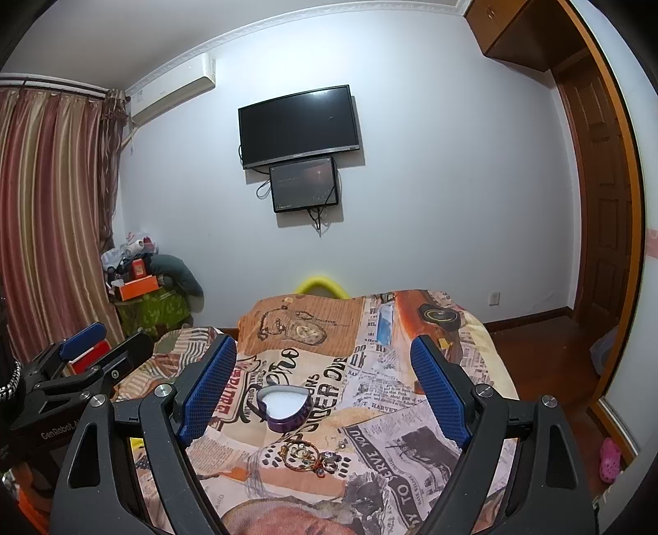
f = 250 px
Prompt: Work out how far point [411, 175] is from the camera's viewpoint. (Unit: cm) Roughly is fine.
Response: Roughly 139 cm.

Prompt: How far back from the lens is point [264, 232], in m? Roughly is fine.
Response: About 1.62 m.

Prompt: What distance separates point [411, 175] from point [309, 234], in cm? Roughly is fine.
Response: Just about 73 cm.

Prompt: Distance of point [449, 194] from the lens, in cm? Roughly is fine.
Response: Looks like 138 cm.

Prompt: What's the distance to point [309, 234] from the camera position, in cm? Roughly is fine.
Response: It's about 158 cm away.

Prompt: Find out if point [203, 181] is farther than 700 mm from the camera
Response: yes

